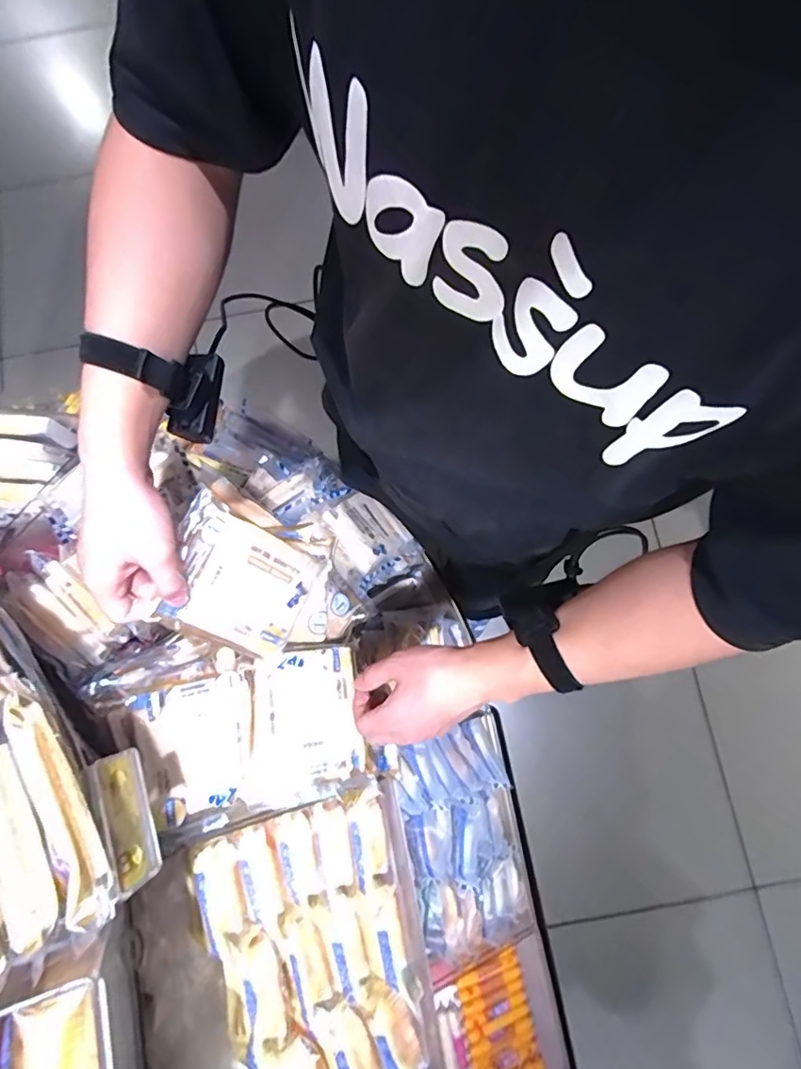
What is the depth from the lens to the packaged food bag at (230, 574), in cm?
47.0
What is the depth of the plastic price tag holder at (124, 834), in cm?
33.7
